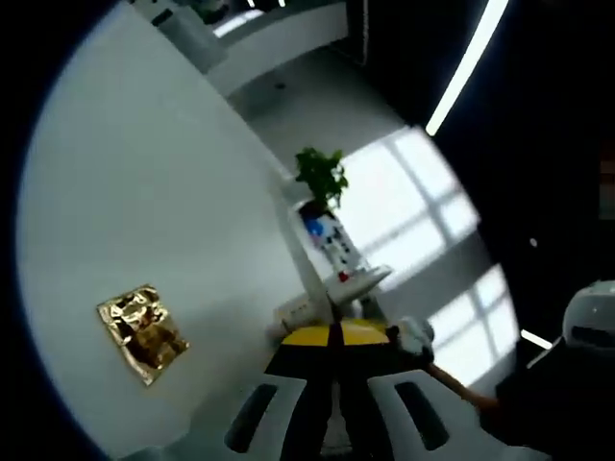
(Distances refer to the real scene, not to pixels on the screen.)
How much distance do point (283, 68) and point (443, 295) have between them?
404.8 cm

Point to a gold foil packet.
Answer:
(142, 331)

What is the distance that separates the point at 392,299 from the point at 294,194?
5.844 feet

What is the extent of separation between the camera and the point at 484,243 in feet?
6.862

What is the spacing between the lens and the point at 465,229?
2.163m

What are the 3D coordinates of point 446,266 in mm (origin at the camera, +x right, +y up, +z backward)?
(1432, -356, -2156)

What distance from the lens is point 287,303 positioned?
0.302 meters

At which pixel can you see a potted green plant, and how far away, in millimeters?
[322, 178], 1041 millimeters

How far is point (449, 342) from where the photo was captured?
2.012 m

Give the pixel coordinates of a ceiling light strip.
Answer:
[466, 67]

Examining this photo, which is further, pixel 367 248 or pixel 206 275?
pixel 367 248

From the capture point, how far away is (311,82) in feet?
7.948

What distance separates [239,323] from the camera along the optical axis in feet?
0.691

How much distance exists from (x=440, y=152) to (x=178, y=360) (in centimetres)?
298.9

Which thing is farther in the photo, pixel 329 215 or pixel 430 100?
pixel 430 100

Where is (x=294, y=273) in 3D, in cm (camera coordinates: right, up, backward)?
(-8.2, -9.0, -50.0)

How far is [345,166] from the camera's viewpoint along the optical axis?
2411 mm

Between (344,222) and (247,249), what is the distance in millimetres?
2087

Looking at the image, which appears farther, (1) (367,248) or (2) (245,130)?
(1) (367,248)

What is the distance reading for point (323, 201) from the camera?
1.107 m
